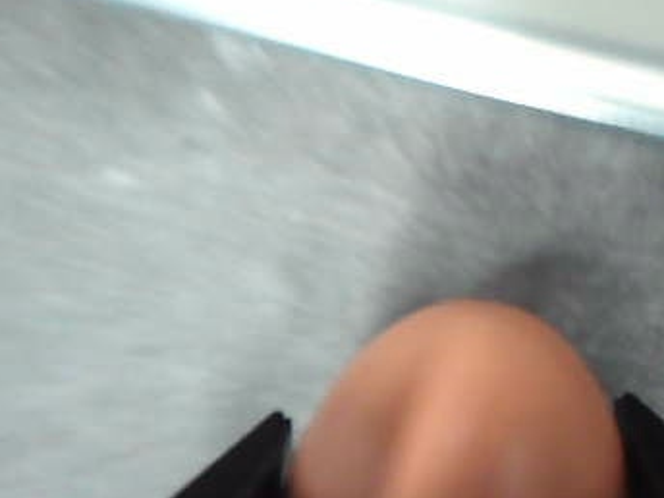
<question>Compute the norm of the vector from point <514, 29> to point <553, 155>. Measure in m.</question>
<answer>0.028 meters</answer>
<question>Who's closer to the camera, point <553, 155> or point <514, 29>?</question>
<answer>Point <514, 29></answer>
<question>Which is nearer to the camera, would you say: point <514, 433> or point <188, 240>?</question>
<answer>Point <514, 433></answer>
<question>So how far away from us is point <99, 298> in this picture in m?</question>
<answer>0.156 meters</answer>
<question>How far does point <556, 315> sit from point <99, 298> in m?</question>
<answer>0.077 meters</answer>
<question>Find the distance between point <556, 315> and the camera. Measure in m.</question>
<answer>0.137 meters</answer>
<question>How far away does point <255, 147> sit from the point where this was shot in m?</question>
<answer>0.152 meters</answer>
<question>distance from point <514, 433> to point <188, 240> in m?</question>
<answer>0.080 meters</answer>
